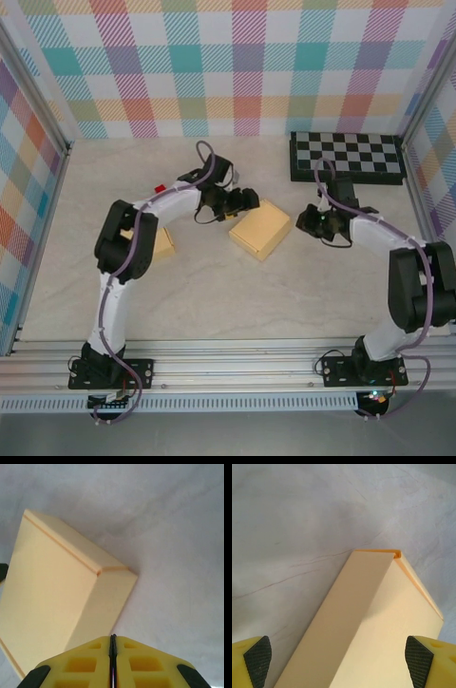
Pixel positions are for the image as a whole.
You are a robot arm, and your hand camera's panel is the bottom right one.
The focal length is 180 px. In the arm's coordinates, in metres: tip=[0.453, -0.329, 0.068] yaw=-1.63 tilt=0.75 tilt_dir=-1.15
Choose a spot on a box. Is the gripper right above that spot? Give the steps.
Box: at (376, 627)
Where the gripper would land: (298, 622)
Offset right in the picture ≈ 0.029 m
Offset up in the picture ≈ 0.002 m
Picture right, in the arm's axes = (cos(yaw), sin(yaw)) = (cos(-1.63), sin(-1.63)) = (-0.059, -0.998)
Picture up, in the arm's axes = (-sin(yaw), cos(yaw)) = (0.998, -0.059)
Move = offset right · picture right + offset up · picture up = 0.029 · (-0.059, -0.998) + 0.002 · (0.998, -0.059) = (0.000, -0.029) m
Target = tip + move = (0.453, -0.329) + (0.000, -0.029) = (0.453, -0.358) m
Distance to move = √(0.000² + (-0.029)²) = 0.029 m
Lined up (within 0.02 m)? 0.029 ≥ 0.02, so no
